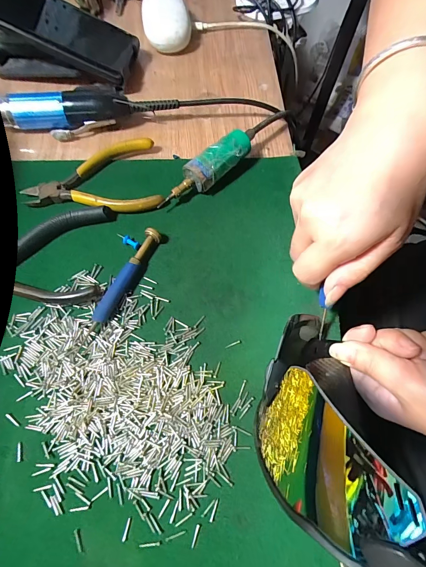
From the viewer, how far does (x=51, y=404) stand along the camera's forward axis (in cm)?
21.5

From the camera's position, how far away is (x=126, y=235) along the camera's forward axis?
0.880ft

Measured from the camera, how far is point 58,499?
7.60 inches

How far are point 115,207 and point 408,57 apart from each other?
0.225m

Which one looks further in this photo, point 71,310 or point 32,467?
point 71,310

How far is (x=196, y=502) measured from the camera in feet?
0.638

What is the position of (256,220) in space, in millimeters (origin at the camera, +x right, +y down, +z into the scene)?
(39, -56, 284)

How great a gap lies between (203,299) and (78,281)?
0.101m

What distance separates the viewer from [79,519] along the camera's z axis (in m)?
0.190

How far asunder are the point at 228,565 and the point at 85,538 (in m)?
0.085

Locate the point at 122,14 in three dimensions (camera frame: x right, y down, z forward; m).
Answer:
(-0.118, -0.352, 0.412)

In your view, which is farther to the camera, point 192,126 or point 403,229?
point 192,126

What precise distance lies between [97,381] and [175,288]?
0.291 ft

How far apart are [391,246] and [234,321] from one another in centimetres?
11.8

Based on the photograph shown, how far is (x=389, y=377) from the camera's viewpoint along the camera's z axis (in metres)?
0.199

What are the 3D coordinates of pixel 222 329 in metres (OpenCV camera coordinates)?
(0.007, 0.035, 0.241)

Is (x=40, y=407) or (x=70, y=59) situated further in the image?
(x=70, y=59)

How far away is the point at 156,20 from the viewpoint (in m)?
0.372

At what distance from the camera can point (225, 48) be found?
39.6cm

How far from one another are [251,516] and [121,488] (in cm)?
8.2

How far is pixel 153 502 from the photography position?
0.194m

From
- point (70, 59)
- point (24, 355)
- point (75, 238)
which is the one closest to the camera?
point (24, 355)

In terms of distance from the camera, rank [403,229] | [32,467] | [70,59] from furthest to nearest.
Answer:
1. [70,59]
2. [32,467]
3. [403,229]
